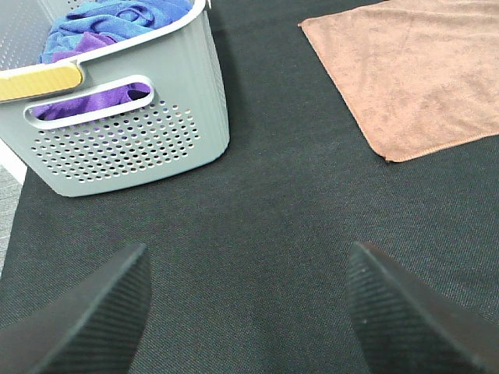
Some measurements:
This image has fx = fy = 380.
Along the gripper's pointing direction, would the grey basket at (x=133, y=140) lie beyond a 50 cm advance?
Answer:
no
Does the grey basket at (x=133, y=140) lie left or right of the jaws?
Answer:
left
